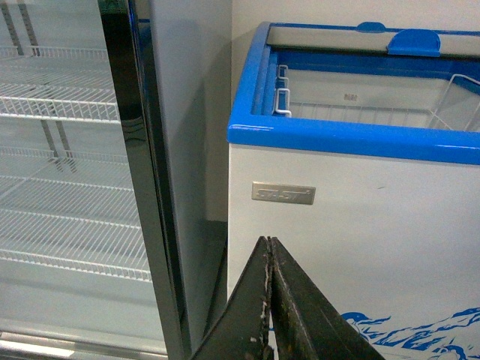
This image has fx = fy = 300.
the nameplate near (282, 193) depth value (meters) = 0.342
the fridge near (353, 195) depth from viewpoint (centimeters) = 33.3
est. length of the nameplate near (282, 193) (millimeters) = 71
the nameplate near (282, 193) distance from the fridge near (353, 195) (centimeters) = 7.9
